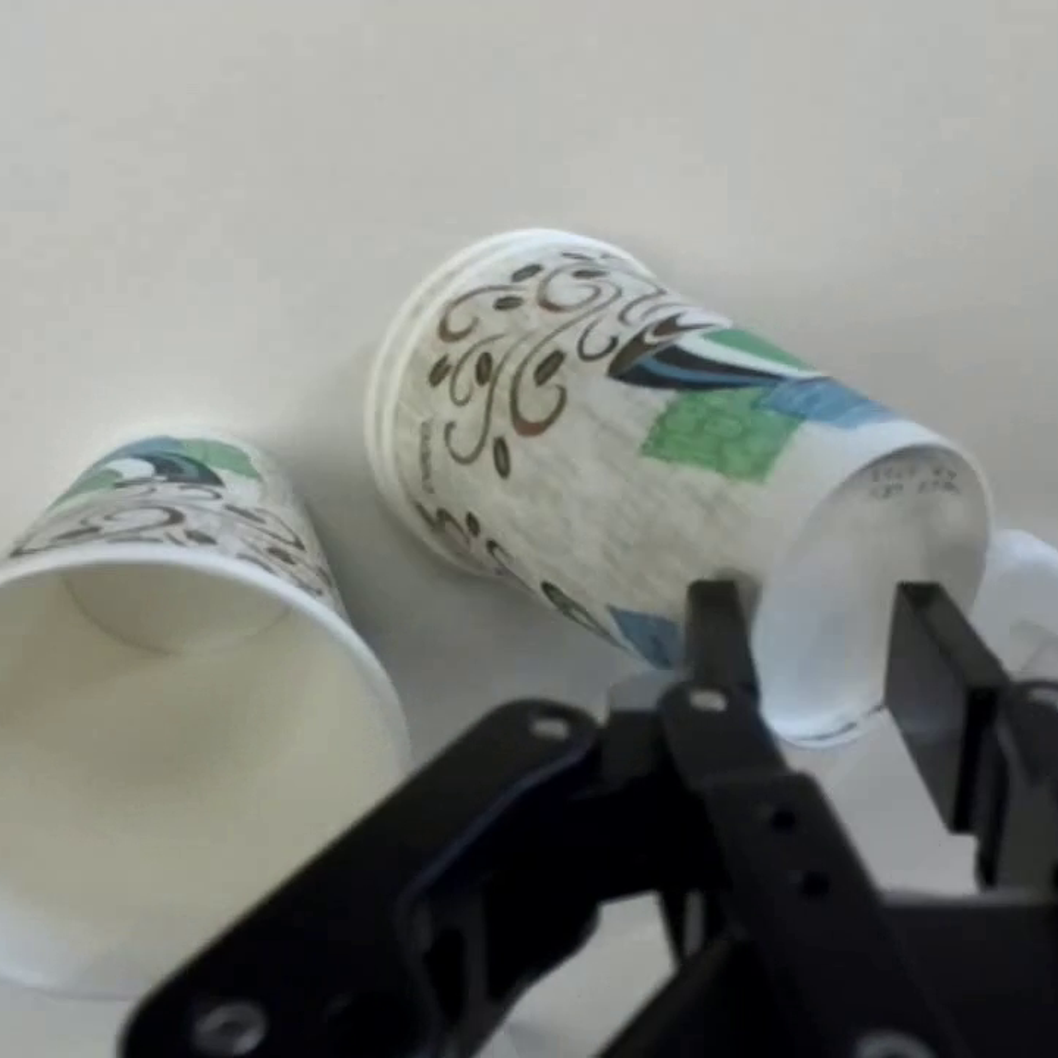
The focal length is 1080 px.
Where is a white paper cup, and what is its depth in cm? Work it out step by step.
Pixel: (619, 453)
Endpoints: (586, 626), (755, 335)
Size in pixels = √((755 - 586)² + (626 - 335)²) = 337 px
Real size ≈ 6.8 cm
Depth = focal length · real size / size in pixels = 1080 · 6.8 / 337 = 21.8 cm
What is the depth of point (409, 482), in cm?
28.0
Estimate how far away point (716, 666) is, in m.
0.14
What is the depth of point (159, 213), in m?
0.26
